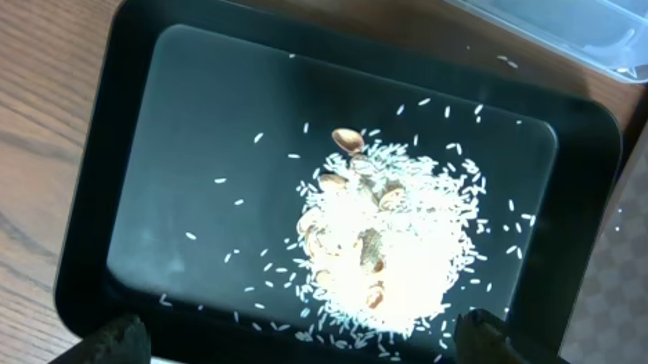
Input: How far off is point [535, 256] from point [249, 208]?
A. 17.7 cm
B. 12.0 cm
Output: A
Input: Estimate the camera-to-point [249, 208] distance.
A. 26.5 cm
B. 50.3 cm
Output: A
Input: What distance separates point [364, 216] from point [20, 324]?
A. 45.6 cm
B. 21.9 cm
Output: B
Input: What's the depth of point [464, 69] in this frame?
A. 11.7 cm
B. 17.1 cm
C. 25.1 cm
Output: C
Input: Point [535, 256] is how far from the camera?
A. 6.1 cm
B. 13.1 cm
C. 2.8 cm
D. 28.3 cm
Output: D
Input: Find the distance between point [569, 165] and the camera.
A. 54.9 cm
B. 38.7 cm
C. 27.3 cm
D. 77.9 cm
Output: C
